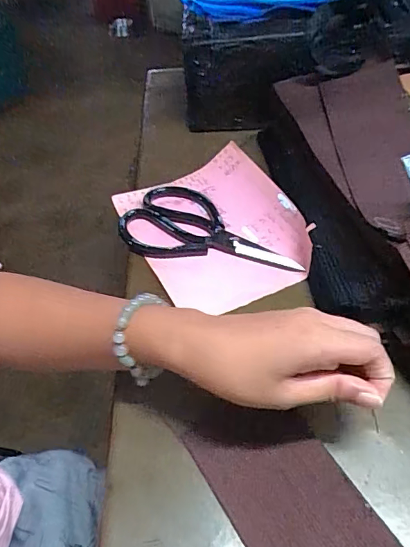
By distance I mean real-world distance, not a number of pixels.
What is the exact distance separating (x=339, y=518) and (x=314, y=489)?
22 mm

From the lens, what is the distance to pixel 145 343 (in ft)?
0.939

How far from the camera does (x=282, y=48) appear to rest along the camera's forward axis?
0.518m

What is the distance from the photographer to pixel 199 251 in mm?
441

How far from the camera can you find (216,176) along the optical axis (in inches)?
20.63

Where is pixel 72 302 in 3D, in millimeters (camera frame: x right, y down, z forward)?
(-95, 21, 325)

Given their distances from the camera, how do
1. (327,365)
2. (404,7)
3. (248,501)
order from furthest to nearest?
(404,7), (248,501), (327,365)

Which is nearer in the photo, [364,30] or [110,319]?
[110,319]

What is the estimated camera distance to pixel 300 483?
292 mm

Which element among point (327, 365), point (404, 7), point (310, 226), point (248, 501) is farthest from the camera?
point (404, 7)

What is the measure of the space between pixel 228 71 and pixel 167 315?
0.373 m

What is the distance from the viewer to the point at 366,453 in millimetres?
302

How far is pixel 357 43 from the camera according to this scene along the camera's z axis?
1.611ft

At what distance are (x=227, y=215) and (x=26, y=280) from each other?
21.6 cm

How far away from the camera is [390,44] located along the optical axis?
0.487 m

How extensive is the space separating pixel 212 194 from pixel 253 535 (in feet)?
1.151

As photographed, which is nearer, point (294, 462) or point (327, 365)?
point (327, 365)

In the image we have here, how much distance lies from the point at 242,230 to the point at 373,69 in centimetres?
22.6

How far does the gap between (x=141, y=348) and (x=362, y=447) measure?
6.56 inches

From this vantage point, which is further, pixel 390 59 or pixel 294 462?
pixel 390 59

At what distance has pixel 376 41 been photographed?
48.7cm

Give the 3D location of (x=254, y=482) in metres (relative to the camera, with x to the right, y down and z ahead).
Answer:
(0.033, 0.140, 0.297)

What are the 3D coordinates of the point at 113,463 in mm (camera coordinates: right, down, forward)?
(-64, 133, 313)
